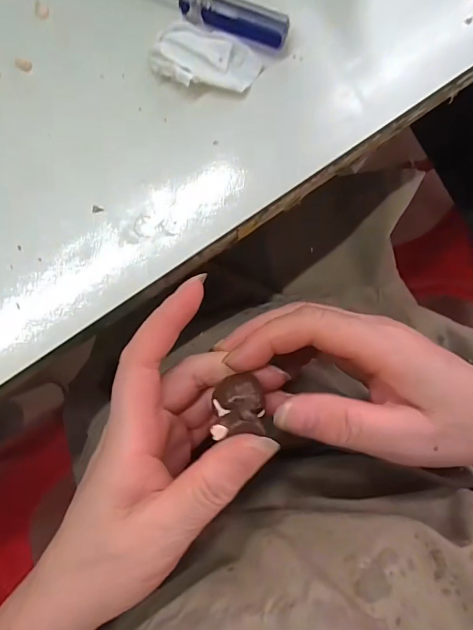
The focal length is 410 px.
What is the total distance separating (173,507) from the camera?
16.6 centimetres

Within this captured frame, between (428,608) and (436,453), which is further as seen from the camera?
(436,453)

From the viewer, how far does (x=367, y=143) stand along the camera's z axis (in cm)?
20.8

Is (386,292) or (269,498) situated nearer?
(269,498)

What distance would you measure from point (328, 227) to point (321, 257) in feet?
0.07

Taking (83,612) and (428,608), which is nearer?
(428,608)

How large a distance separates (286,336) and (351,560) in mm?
97

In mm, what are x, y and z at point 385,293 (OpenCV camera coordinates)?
(112, -16, 305)

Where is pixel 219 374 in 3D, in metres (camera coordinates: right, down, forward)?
(-0.008, 0.030, 0.205)

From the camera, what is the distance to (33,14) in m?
0.20

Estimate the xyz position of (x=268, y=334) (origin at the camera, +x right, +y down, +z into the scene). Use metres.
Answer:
(0.015, 0.009, 0.188)

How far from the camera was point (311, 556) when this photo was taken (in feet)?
0.57

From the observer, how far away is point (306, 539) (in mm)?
181

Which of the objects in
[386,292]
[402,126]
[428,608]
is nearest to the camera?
[428,608]

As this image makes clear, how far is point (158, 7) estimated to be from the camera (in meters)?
0.20

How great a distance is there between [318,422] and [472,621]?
3.31 inches

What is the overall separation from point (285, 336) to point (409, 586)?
108 millimetres

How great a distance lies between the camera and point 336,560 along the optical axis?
17.1 cm

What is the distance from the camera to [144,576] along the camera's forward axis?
17.1 cm

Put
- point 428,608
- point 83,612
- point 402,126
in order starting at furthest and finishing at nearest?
point 402,126 > point 83,612 > point 428,608

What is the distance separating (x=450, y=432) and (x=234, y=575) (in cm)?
11.9

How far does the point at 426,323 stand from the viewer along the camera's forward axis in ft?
1.01
